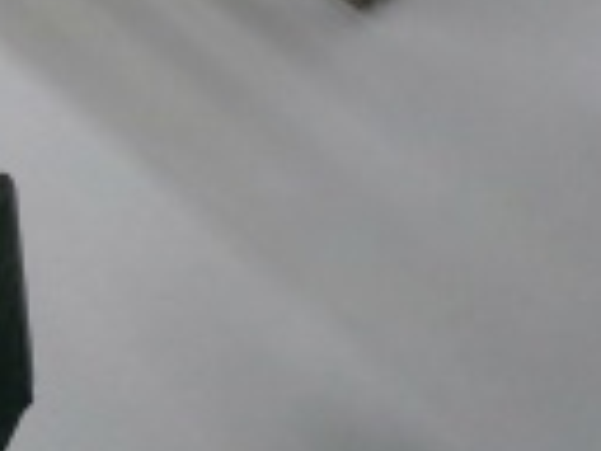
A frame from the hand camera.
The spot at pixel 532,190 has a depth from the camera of 170 mm.
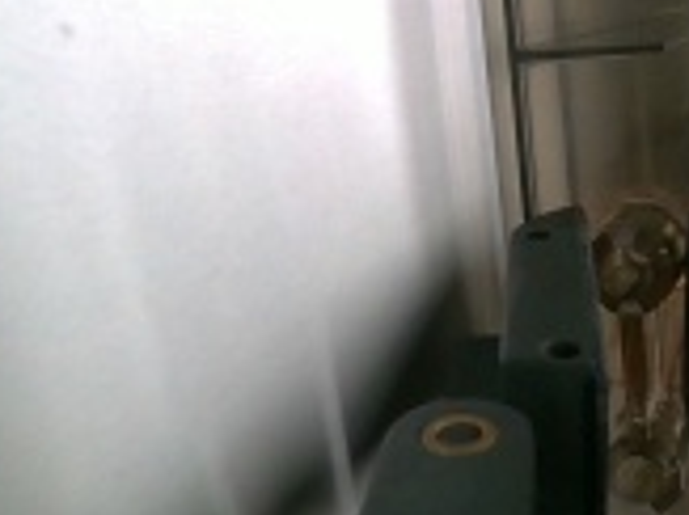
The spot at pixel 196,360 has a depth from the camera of 68 mm.
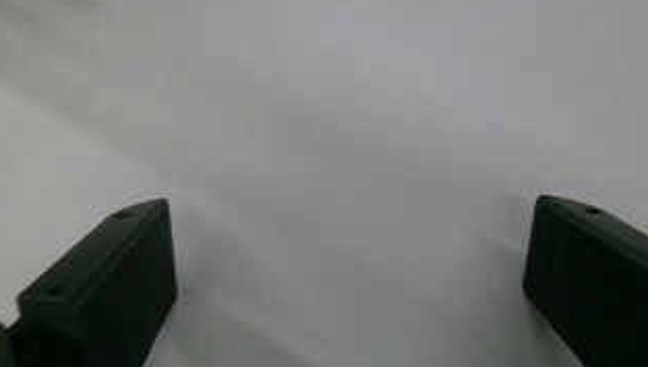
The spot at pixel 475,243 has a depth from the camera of 110 mm.
